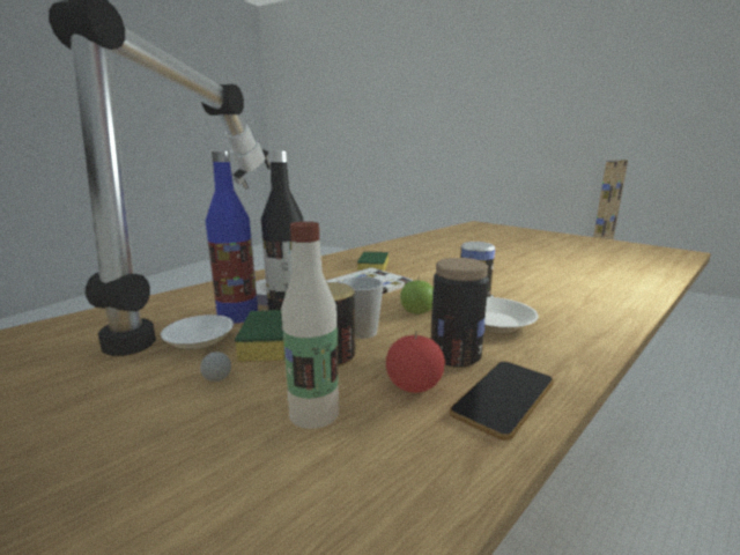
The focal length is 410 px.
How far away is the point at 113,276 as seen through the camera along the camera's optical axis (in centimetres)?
60.6

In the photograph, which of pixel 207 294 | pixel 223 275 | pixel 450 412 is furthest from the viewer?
pixel 207 294

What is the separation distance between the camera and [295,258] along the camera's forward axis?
16.64 inches

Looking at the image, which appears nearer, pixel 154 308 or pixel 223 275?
pixel 223 275

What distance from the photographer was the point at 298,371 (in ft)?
1.46

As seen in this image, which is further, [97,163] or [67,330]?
[67,330]

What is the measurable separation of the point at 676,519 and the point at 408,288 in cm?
122.0

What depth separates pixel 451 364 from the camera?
589mm

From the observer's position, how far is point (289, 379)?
0.46 m

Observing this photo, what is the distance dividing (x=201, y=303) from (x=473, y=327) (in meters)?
0.56

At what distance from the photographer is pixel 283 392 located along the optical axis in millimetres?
534

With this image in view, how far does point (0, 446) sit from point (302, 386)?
1.081ft

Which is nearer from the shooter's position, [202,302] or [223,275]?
[223,275]

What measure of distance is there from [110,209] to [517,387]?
2.031 ft

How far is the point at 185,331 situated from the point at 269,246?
7.99 inches

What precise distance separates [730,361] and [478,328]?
2390mm

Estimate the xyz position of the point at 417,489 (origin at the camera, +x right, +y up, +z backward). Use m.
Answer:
(0.045, -0.200, -0.382)

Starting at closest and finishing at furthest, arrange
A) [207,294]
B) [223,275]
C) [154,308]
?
[223,275], [154,308], [207,294]

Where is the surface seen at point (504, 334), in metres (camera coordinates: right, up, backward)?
(0.232, -0.098, -0.698)

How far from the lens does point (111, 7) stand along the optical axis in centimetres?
54.8

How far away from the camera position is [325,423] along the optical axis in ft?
1.54

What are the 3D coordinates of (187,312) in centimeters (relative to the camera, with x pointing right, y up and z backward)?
(-35.6, -6.9, -79.3)

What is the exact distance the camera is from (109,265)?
60.0cm
